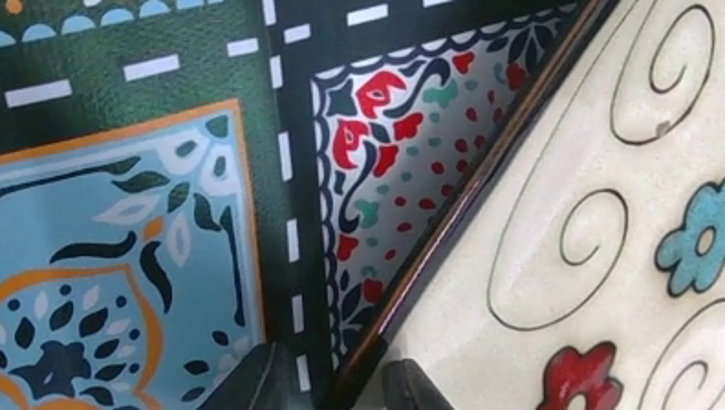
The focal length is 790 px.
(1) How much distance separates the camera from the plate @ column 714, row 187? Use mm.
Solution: 195 millimeters
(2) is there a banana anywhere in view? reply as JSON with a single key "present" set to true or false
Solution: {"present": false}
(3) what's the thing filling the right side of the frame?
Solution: It's a cream-colored, glossy piece that looks like a ceramic plate or tray, with a dark rim and painted swirls and flowers.
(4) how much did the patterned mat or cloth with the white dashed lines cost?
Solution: Can't tell, the photo doesn't show its price.
